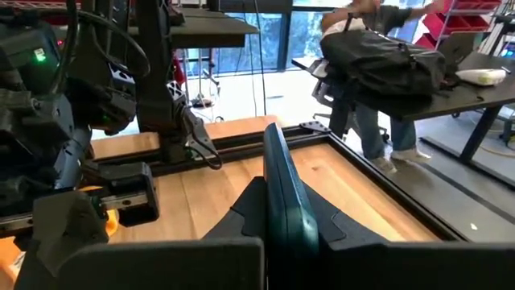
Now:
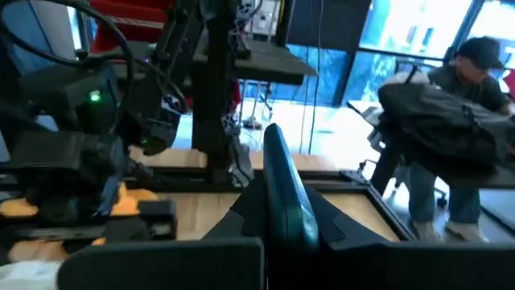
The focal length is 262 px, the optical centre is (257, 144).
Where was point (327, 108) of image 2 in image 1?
[274, 73]
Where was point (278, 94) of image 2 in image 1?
[221, 68]
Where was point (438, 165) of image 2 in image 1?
[384, 105]
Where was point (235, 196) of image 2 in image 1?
[198, 170]
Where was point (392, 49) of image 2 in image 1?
[325, 5]
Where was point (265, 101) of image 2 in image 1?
[209, 76]
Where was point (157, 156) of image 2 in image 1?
[103, 147]
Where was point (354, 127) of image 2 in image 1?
[300, 87]
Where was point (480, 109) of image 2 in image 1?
[413, 45]
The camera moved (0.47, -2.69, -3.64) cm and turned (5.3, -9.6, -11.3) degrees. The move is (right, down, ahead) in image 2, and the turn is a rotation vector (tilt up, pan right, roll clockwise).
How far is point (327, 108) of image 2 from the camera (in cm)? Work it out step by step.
In image 1: (274, 73)
Lens distortion: small
Corrected for the turn = (274, 73) rotated by (-5.3, 9.6, 11.3) degrees = (329, 106)
Disparity in x = 329 - 327 = 2 px, too small to triangulate
Depth ≈ 374.0 cm
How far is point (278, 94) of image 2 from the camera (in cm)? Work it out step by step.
In image 1: (221, 68)
Lens distortion: small
Corrected for the turn = (221, 68) rotated by (-5.3, 9.6, 11.3) degrees = (278, 93)
Disparity in y = 93 - 94 = -1 px, too small to triangulate
Depth ≈ 353.9 cm
